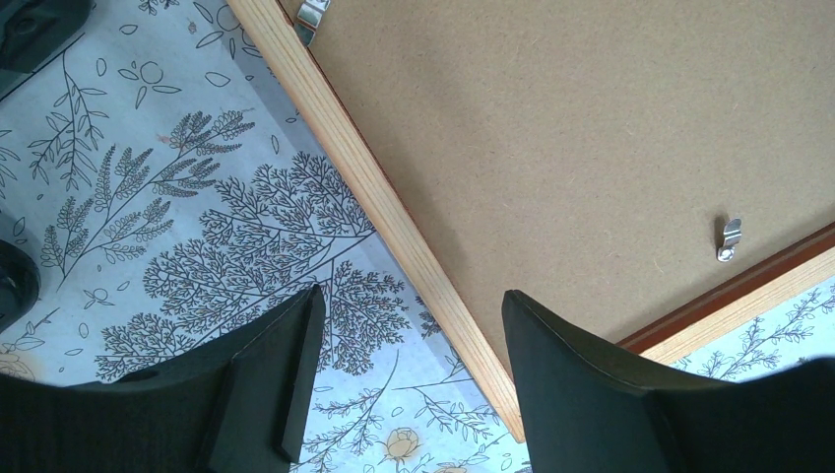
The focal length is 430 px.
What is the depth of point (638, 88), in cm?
16.9
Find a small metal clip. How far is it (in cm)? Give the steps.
Pixel: (732, 234)
Endpoints: (724, 261), (736, 218)
Span in pixels = sqrt((736 - 724)^2 + (261 - 218)^2) = 45 px
True span: about 2.0 cm
Distance = focal length * true span / span in pixels = 430 * 2.0 / 45 = 19.1 cm
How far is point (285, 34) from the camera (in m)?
0.15
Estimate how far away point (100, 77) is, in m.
0.16
